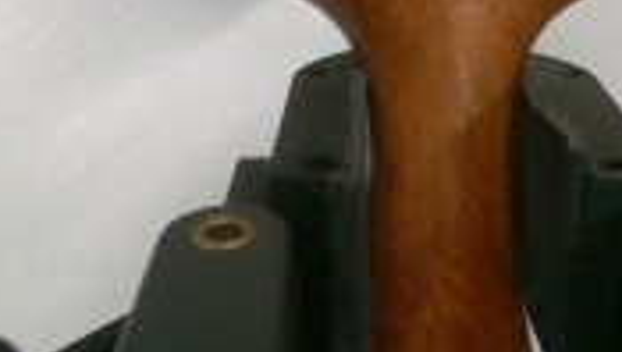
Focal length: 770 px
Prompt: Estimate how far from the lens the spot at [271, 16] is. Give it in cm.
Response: 25.3 cm.

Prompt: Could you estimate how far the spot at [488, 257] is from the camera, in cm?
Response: 8.9 cm.

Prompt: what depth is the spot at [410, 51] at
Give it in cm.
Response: 9.1 cm.

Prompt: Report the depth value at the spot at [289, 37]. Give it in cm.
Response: 24.9 cm.

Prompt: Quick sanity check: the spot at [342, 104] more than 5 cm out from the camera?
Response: Yes.

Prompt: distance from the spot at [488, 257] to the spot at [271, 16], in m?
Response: 0.178 m.

